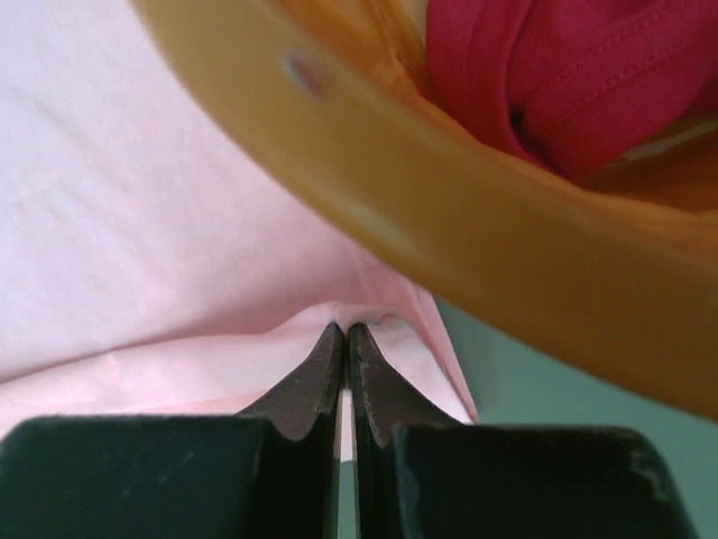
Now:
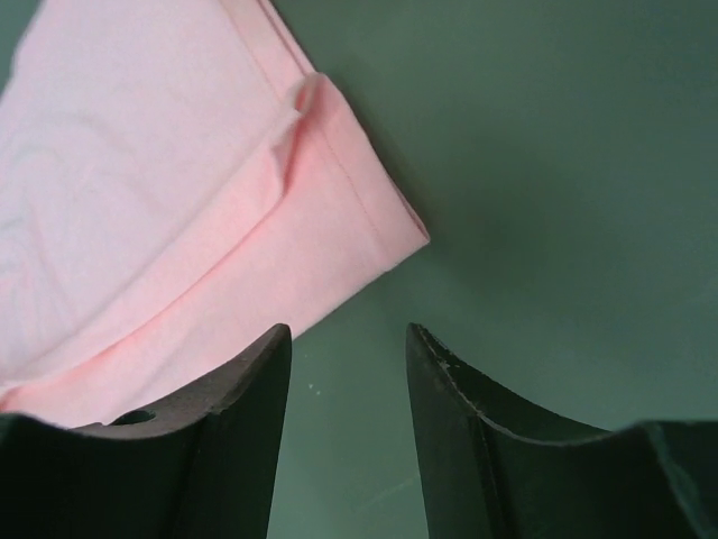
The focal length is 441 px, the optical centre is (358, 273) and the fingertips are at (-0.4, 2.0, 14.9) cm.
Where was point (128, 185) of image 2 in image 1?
[116, 228]
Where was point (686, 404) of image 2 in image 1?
out of view
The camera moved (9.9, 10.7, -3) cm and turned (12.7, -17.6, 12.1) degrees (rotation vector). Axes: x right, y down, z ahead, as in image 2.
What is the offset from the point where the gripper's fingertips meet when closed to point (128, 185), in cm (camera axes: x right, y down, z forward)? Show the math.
Same point in image 1: (116, 228)
Lens distortion: small
Corrected for the turn = (116, 228) rotated by (-12.7, 17.6, -12.1) degrees = (275, 359)
Shift in y = 359 − 185 = 174 px
Pixels from centre = 359 − 273 = 86 px
Depth = (focal length × move down − pixels from centre × move ahead) / shift = (441 × 10.7 − 86 × (-3)) / 174 = (4718.7 − (-258)) / 174 = 4976.7 / 174 = 28.6 cm
Right of the camera ≈ -15.1 cm
Down from the camera ≈ -5.7 cm
Offset = (right, down, depth) − fingertips = (-15.1, -5.7, 28.6) − (-0.4, 2.0, 14.9) = (-14.7, -7.7, 13.7) cm
Would closing now pinch that exact spot? no
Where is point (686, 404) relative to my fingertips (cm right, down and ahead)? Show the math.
Same point in image 1: out of view, so can't triangulate
Depth by eye ≈ 14.1 cm
Right of the camera ≈ 10.6 cm
Down from the camera ≈ 4.3 cm
Offset = (right, down, depth) − fingertips = (10.6, 4.3, 14.1) − (-0.4, 2.0, 14.9) = (11.0, 2.3, -0.8) cm
Would closing now pinch that exact spot? no
